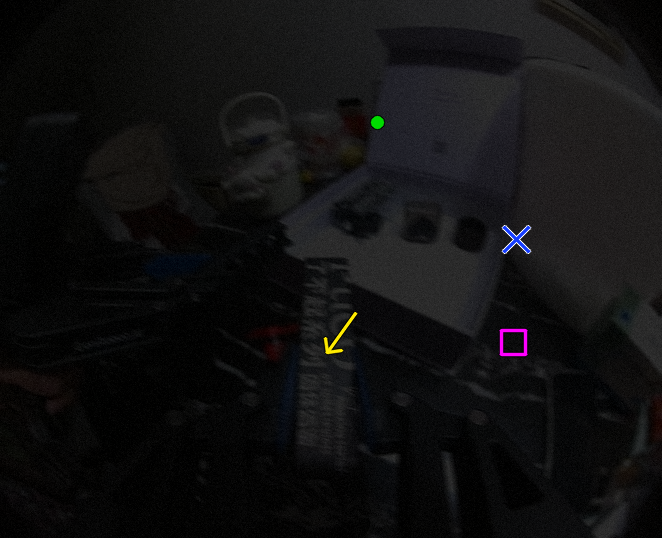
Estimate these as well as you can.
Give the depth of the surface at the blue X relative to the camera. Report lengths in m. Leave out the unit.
0.243
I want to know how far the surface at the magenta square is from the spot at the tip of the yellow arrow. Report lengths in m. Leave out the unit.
0.195
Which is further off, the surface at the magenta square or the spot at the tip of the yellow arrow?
surface at the magenta square
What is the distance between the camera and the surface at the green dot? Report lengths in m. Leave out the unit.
0.330
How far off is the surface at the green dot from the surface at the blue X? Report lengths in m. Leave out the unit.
0.261
